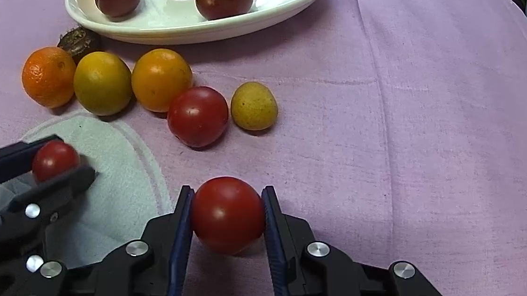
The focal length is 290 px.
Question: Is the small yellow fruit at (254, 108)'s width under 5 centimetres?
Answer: Yes.

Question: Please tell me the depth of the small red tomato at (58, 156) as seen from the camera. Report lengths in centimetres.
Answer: Approximately 13.6 centimetres.

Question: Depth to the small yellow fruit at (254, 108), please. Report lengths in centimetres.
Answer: Approximately 14.8 centimetres.

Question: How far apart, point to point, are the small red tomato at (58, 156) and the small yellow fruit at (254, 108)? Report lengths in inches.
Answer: Approximately 4.3 inches.

